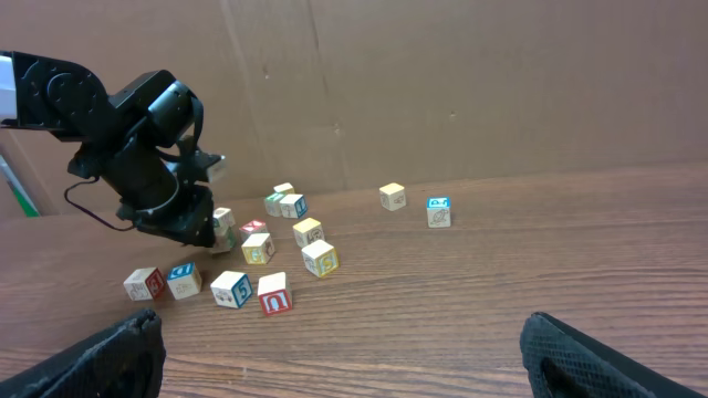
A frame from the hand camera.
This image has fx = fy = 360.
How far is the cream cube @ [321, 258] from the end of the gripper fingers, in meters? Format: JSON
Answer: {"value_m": 0.334}
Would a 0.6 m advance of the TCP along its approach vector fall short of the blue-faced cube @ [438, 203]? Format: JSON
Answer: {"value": false}
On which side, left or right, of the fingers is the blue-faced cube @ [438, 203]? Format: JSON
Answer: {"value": "right"}
